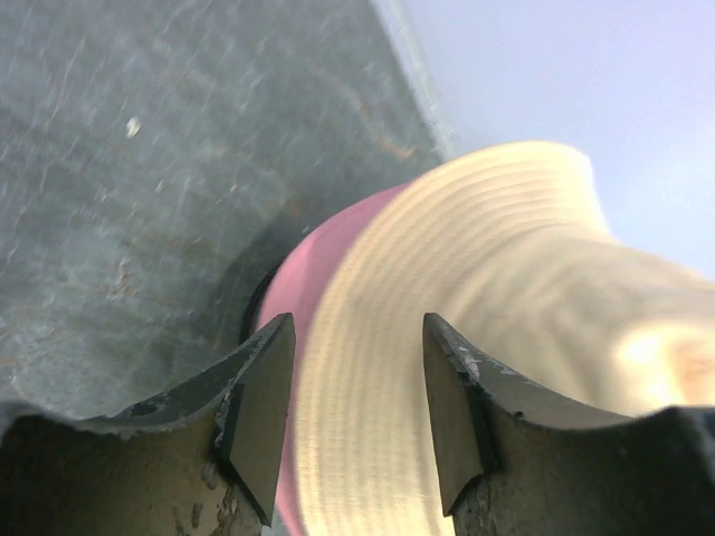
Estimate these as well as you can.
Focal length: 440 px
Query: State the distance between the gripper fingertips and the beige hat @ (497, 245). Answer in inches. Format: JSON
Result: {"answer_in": 3.2}
